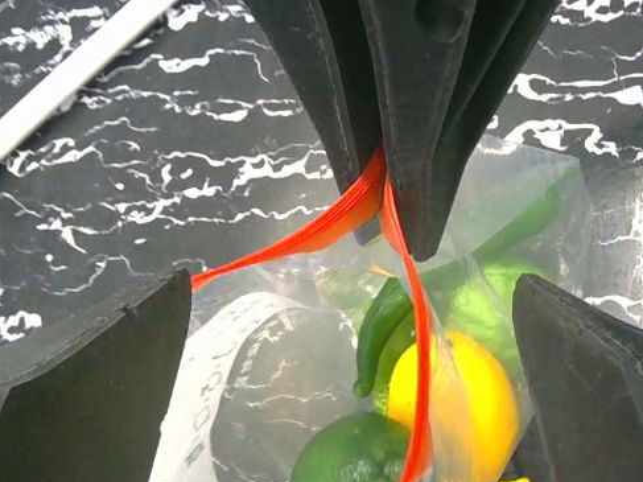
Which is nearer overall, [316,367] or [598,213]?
[598,213]

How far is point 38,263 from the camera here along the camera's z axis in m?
0.527

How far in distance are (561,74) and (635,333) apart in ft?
1.173

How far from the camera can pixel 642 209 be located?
36.4 centimetres

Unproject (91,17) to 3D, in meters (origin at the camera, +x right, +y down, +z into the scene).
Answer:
(-0.233, -0.228, 0.585)

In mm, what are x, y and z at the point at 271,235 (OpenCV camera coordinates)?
(-38, -5, 453)

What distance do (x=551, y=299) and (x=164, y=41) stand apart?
50.9 cm

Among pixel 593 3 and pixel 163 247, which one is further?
pixel 163 247

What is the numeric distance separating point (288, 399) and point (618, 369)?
350 millimetres

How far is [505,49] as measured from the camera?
0.406 feet

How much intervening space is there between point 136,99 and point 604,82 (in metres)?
0.402

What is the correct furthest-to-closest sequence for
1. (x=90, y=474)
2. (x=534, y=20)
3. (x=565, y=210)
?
(x=565, y=210) → (x=534, y=20) → (x=90, y=474)

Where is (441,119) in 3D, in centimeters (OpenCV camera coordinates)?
(2.4, -2.4, 10.9)

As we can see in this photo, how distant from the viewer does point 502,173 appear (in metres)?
0.400

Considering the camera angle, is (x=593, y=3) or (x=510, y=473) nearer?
(x=510, y=473)

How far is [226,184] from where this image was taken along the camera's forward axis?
48.0 centimetres

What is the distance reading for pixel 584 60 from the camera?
0.401 metres

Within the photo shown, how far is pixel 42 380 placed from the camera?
0.084 metres

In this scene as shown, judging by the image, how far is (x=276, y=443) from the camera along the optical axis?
412 mm

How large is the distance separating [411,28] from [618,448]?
2.94 inches

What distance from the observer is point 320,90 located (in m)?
0.116

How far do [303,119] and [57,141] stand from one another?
9.94 inches

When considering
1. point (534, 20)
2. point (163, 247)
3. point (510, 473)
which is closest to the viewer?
point (534, 20)
